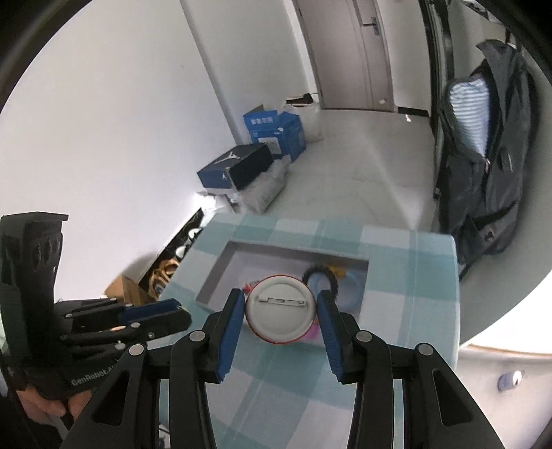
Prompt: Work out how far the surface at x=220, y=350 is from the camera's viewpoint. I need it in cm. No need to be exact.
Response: Estimated at 7 centimetres.

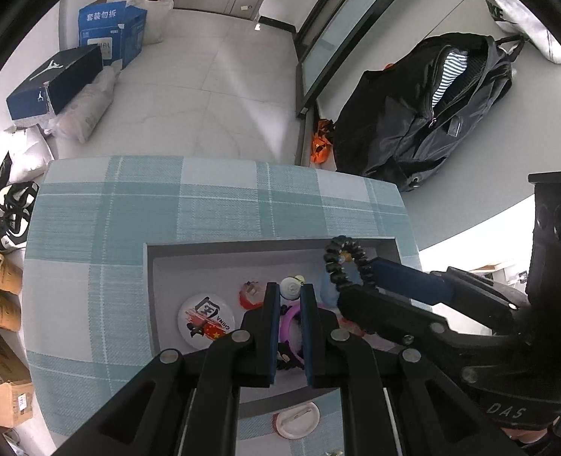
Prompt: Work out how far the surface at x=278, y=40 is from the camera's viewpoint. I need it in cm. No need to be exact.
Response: Estimated at 138 centimetres.

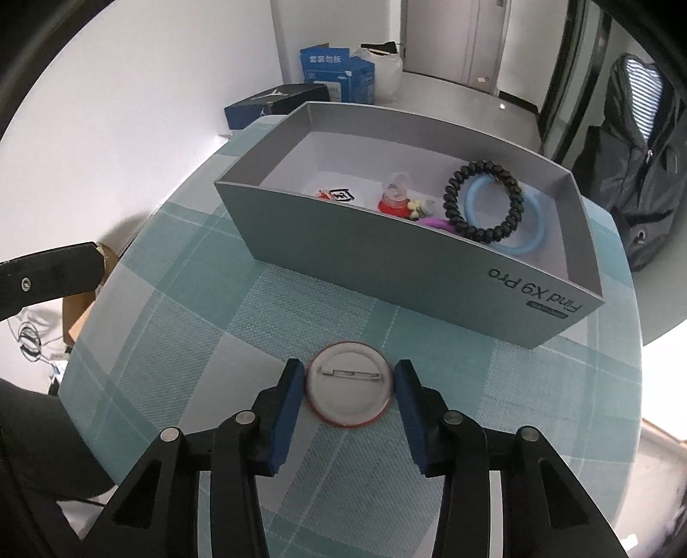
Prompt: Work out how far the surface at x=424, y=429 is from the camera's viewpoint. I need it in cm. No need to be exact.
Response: Estimated at 7 centimetres.

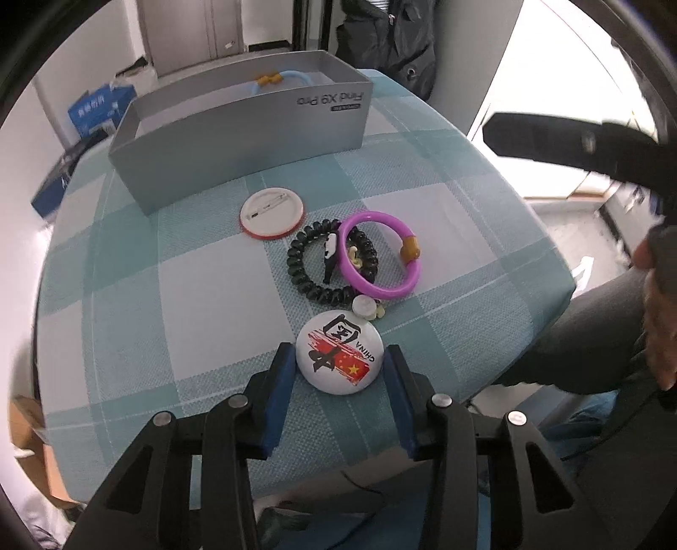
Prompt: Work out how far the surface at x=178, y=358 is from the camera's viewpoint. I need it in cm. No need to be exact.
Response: Estimated at 12 centimetres.

